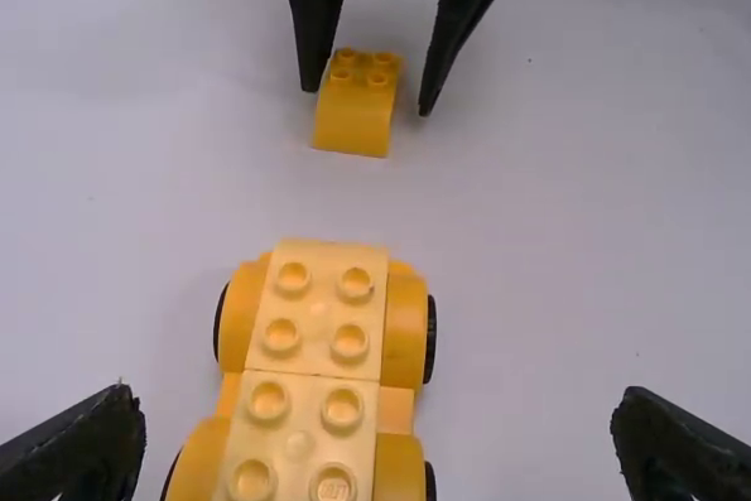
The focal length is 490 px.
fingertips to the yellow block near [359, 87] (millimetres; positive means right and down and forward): [-6, -38, +142]
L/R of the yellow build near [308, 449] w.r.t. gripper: left
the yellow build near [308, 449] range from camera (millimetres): 103
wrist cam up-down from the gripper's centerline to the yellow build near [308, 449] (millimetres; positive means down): +13
